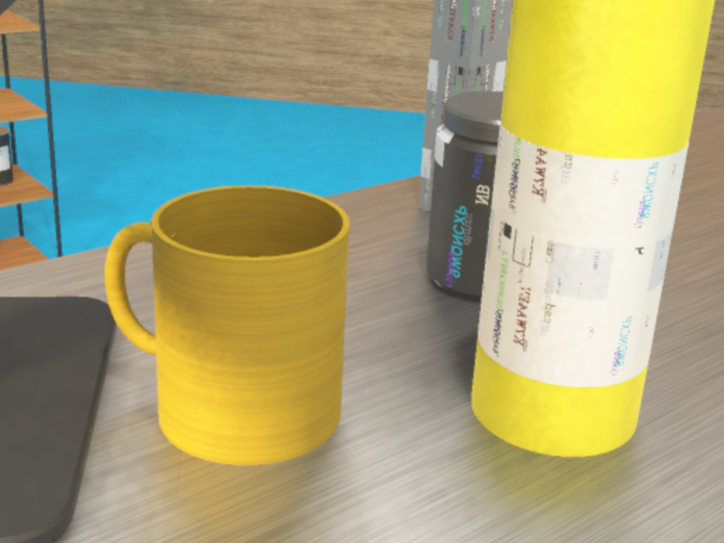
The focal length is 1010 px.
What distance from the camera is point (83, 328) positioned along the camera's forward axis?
57.5 cm

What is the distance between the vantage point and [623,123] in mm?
427

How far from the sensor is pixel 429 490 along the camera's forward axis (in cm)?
47.1

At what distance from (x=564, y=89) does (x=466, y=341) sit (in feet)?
0.696

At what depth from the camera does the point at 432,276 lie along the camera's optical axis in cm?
66.4

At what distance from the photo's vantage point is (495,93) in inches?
25.88

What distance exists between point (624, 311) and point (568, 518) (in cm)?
9.8

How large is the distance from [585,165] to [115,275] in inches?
9.47

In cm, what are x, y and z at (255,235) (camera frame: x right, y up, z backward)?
(-5.5, 1.9, -52.9)

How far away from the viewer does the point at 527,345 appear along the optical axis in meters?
0.482

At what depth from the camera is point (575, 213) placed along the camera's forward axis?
17.58 inches

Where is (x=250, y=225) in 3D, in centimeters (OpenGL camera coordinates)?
(-5.7, 2.4, -52.7)

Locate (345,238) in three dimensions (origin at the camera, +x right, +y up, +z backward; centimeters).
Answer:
(-0.8, 1.5, -47.0)

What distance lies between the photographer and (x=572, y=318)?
0.467 metres

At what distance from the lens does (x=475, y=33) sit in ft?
2.340
